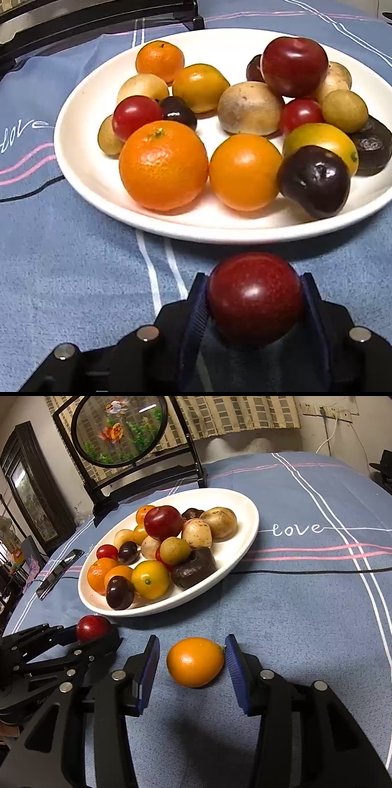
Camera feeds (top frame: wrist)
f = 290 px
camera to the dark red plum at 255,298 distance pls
Roughly 8.7 centimeters.

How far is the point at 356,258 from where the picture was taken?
Roughly 12.6 centimeters.

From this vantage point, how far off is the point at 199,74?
Roughly 18.4 centimeters.

